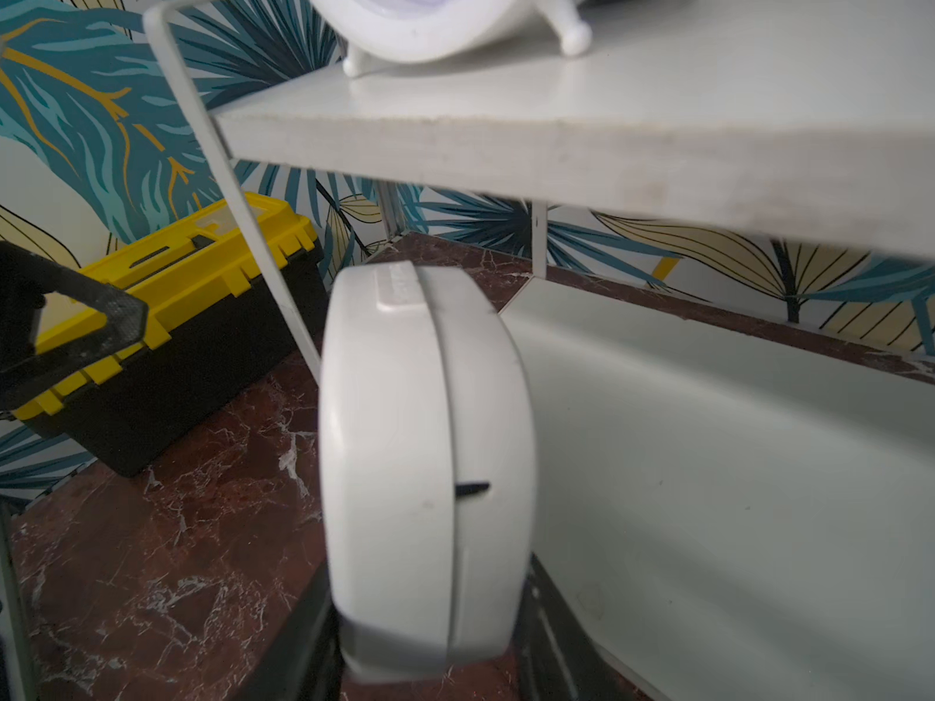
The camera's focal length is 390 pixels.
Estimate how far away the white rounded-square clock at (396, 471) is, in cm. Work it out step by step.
True size ≈ 3.9 cm
Edge pixels: (320, 476), (537, 462)
Apparent size = √((537 − 320)² + (476 − 462)²) = 217 px
Distance = focal length × true size / apparent size = 390 × 3.9 / 217 = 7.0 cm
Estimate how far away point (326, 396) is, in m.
0.07
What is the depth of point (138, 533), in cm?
41.5
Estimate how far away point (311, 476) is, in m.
0.43
